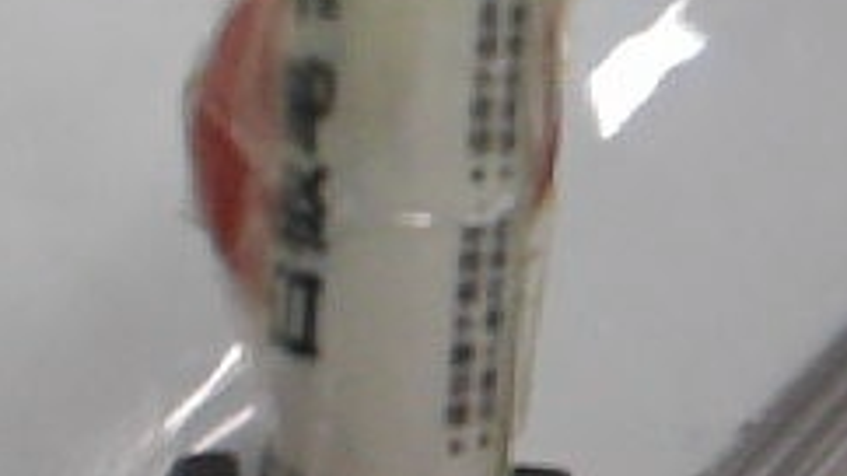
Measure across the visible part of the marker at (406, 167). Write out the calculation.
True size: about 1.7 cm
Endpoints: (269, 155), (545, 181)
Size in pixels = sqrt((545 - 269)^2 + (181 - 155)^2) = 277 px
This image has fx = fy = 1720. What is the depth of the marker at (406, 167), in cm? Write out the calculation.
Distance from the camera = focal length * true size / size in pixels = 1720 * 1.7 / 277 = 10.6 cm
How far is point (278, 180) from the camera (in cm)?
10.4
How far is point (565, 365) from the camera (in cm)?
18.7
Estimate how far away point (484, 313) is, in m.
0.105
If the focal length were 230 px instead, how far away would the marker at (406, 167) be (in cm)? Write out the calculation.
Distance from the camera = focal length * true size / size in pixels = 230 * 1.7 / 277 = 1.4 cm
